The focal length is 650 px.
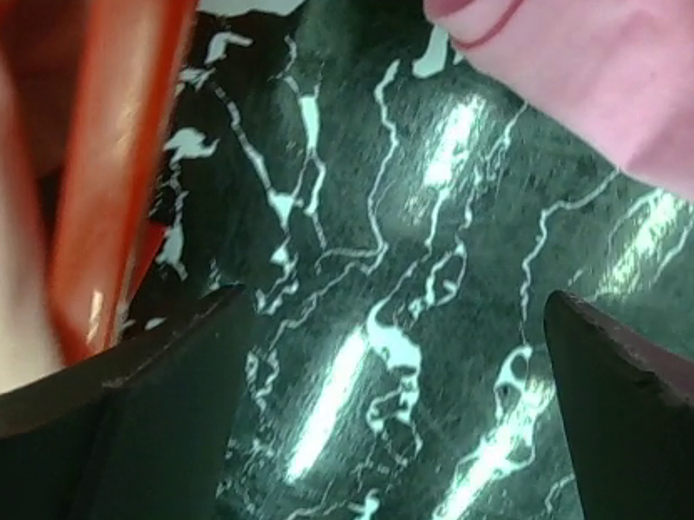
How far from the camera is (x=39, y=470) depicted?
7.0 centimetres

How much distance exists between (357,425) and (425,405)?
0.100 feet

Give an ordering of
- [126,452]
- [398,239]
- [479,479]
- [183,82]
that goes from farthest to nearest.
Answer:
1. [479,479]
2. [398,239]
3. [183,82]
4. [126,452]

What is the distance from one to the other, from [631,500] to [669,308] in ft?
0.469

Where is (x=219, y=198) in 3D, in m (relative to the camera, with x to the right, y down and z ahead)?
(-0.040, -0.020, 0.210)

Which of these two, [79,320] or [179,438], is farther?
[79,320]

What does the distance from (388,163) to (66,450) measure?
0.139 metres

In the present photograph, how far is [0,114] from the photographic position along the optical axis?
128 mm

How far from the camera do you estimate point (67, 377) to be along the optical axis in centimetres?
9.7

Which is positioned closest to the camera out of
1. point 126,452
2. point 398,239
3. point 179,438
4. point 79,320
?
point 126,452

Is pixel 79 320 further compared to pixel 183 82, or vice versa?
pixel 183 82

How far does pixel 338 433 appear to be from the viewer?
273 millimetres

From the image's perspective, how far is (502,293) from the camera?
0.732ft

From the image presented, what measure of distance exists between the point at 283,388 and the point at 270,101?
0.119m

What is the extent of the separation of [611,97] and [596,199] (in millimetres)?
35

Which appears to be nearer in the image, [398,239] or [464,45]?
[464,45]

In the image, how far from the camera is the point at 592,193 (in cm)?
19.7

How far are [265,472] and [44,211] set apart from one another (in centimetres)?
18.6

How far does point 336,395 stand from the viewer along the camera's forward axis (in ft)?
0.850

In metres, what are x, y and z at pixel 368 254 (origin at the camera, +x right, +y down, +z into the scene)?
(0.008, -0.002, 0.218)

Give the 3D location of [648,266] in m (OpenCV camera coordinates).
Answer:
(0.101, 0.002, 0.210)

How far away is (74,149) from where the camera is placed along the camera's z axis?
0.375 feet

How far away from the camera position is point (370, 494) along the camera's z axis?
11.63 inches
